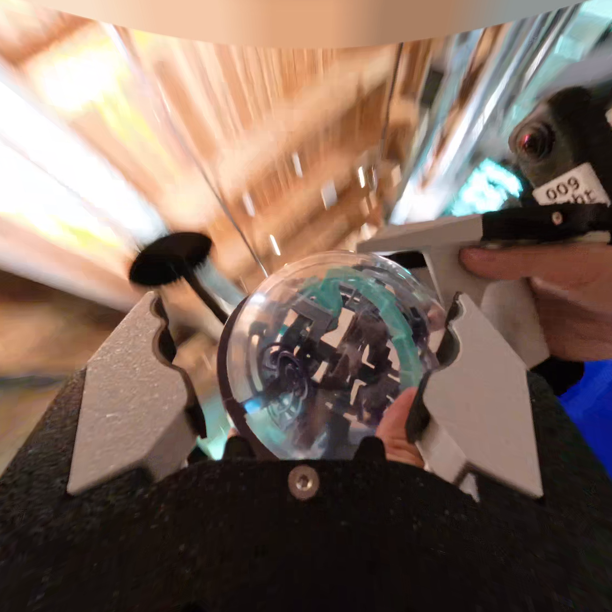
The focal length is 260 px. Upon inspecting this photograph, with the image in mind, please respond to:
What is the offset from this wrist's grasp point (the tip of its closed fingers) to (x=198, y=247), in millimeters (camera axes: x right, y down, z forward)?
(-505, -258, 1050)

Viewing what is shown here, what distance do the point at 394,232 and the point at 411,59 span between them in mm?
5163

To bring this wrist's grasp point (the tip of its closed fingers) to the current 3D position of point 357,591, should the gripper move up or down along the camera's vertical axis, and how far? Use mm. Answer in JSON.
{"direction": "down", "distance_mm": 57}

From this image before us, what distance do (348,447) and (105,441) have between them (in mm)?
102

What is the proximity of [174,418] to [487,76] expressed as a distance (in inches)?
279.13

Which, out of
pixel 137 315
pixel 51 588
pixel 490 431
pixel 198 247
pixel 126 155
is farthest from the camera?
pixel 126 155

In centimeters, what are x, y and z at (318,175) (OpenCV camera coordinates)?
(19.0, -201.3, 396.9)

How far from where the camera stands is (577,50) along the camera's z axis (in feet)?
16.046

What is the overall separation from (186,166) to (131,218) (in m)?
1.165

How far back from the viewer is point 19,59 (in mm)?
1367

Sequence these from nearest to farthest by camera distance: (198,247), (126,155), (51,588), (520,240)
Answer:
(51,588)
(520,240)
(198,247)
(126,155)

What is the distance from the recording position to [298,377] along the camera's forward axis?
0.136m

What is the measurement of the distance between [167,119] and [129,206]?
607 mm

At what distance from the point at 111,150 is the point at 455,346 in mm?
2796

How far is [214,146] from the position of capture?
257.6cm

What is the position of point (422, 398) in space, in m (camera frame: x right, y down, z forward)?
(0.032, 0.025, 0.071)

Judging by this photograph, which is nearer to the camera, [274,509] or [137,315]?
[274,509]

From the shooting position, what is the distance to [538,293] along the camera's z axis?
163 millimetres

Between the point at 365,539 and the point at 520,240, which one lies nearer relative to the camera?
the point at 365,539

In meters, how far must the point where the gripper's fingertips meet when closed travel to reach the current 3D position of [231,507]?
0.118

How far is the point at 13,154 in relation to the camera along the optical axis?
1.325 metres

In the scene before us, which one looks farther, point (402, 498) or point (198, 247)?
point (198, 247)

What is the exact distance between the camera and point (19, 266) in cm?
130.9

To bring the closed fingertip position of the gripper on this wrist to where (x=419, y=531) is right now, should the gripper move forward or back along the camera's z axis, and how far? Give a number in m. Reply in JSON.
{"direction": "back", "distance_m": 0.109}

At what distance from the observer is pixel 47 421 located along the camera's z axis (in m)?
0.064

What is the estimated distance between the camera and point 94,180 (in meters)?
1.392

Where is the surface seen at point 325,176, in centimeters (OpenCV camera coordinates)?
(29.7, -199.6, 395.5)
